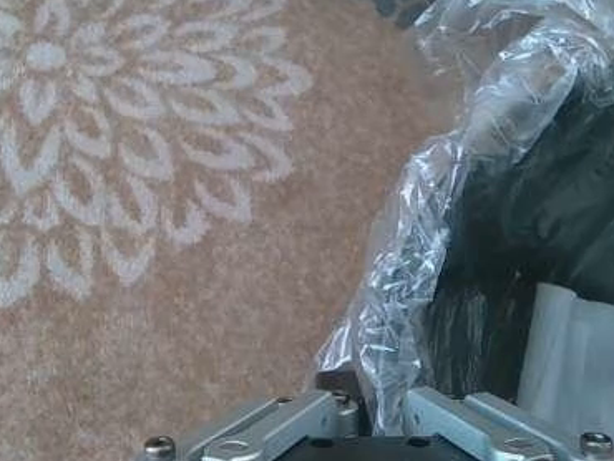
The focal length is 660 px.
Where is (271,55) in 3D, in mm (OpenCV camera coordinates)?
(-33, -163, 608)

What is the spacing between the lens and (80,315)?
0.466 meters

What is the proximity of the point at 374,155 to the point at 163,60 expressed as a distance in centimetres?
20.4

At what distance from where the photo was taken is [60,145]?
52.3cm

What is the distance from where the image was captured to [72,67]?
0.558 meters

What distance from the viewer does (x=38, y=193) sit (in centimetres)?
50.1

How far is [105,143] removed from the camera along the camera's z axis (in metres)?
0.532

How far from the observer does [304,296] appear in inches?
20.02

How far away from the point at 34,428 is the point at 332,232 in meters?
0.261

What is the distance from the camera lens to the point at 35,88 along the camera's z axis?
54.1 cm

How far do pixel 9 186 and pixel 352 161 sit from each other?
277mm

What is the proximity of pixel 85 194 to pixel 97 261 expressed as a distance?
5.7 centimetres

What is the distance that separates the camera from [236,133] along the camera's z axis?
1.843 feet

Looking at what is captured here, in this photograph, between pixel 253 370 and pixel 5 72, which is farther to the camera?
pixel 5 72

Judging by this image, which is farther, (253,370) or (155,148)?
(155,148)

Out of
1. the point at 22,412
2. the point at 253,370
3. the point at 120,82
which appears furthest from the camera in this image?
the point at 120,82

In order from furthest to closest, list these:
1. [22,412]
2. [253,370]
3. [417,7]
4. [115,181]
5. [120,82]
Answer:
[417,7] → [120,82] → [115,181] → [253,370] → [22,412]

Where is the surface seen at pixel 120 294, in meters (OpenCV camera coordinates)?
(-0.135, 0.047, 0.479)

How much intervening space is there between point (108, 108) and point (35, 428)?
0.853ft

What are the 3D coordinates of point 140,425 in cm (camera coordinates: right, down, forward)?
(-11.2, 13.1, 44.2)

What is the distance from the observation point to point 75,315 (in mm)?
465

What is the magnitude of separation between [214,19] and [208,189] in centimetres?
18.4
